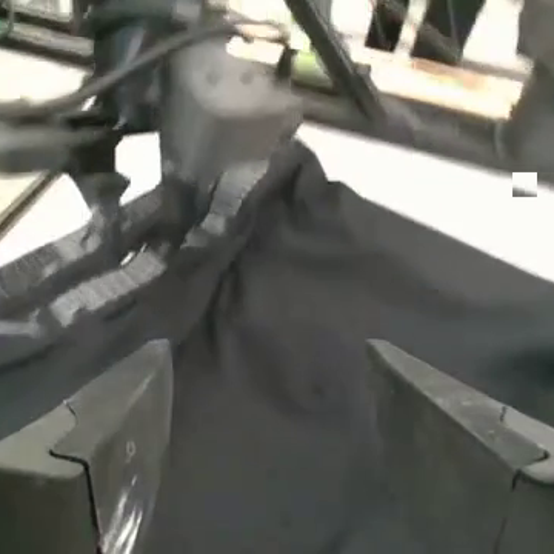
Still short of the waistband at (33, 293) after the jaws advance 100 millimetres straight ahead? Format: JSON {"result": true}
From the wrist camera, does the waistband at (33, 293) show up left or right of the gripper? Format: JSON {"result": "left"}
